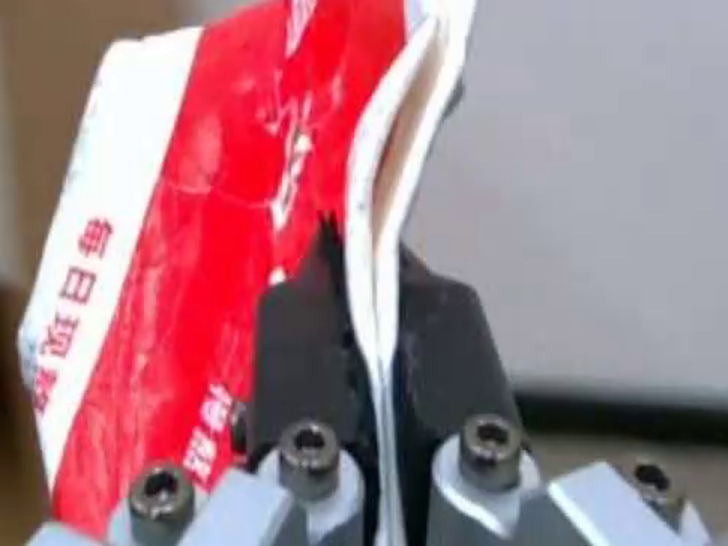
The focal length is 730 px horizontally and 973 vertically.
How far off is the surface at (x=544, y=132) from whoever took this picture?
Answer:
That's 75.5 centimeters.
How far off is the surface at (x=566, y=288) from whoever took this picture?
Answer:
That's 78.9 centimeters.
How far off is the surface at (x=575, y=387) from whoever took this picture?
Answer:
That's 81.3 centimeters.
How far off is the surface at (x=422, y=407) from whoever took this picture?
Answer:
That's 10.5 centimeters.
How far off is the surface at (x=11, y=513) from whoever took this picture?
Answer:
That's 59.9 centimeters.
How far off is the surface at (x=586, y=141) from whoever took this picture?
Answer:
That's 75.2 centimeters.
